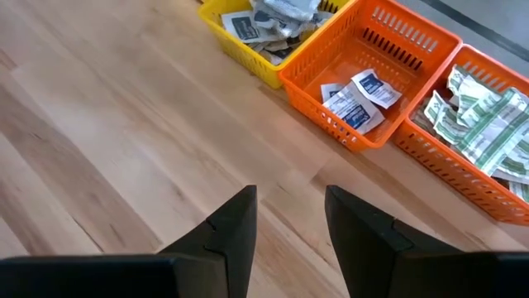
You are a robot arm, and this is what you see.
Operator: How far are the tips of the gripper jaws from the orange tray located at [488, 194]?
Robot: 8.5 in.
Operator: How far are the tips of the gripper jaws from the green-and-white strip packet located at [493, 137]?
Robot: 8.8 in.
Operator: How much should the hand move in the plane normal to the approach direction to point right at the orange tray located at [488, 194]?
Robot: Right by 7.0 in, then down by 2.4 in.
